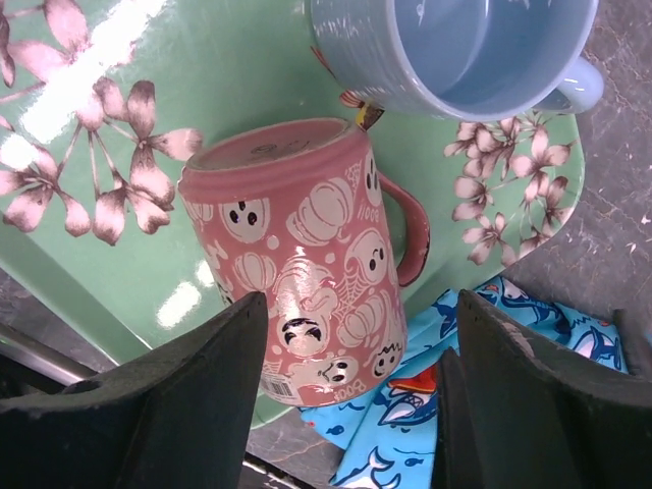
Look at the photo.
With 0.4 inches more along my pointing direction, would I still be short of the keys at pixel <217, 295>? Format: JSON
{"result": null}

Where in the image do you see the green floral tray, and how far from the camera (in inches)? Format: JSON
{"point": [232, 61], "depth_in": 8.4}

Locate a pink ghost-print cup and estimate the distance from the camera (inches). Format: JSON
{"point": [305, 255], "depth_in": 6.7}

